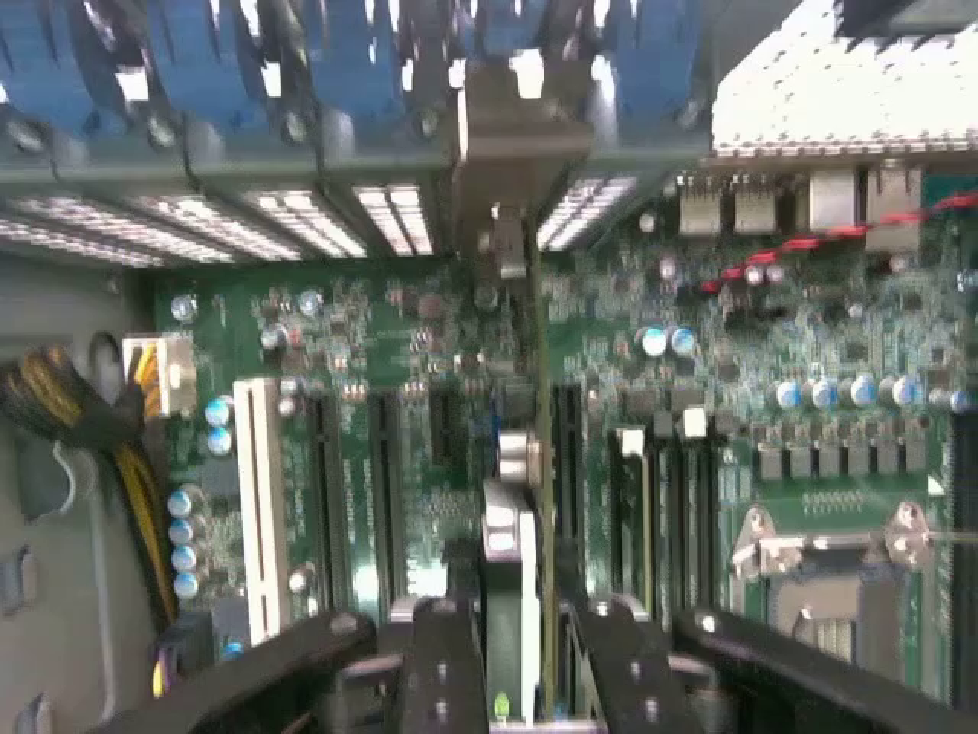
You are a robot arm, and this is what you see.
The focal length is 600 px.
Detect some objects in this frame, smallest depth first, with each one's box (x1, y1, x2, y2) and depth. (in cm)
black yellow cable bundle: [0, 346, 177, 632], 13.2 cm
green motherboard: [156, 214, 978, 699], 21.0 cm

